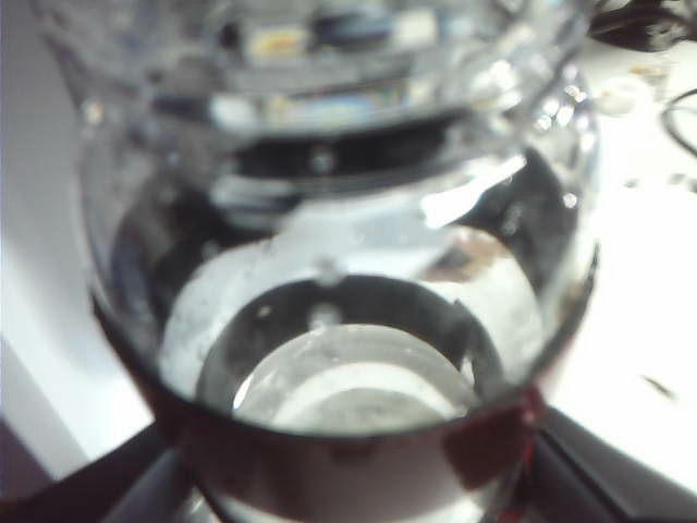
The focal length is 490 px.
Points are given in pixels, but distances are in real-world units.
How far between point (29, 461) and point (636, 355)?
0.952 ft

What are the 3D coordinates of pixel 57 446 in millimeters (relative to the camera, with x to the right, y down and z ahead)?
(-123, 75, 202)

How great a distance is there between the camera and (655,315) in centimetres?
29.1

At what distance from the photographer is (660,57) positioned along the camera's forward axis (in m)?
0.58

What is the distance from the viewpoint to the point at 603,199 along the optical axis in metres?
0.37

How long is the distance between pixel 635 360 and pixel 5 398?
29.0cm

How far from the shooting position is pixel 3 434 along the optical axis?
0.17 meters

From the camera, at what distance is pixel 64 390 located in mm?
210

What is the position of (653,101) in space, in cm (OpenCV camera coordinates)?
(29.5, -16.1, 49.5)

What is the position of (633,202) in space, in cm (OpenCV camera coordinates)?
(20.3, -4.5, 36.6)

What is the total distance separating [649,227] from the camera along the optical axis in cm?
34.5

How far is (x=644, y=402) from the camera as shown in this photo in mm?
255

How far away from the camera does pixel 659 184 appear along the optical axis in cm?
39.1

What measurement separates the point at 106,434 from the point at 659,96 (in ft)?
1.84

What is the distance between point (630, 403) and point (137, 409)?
0.823 ft

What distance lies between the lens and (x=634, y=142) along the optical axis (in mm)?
435
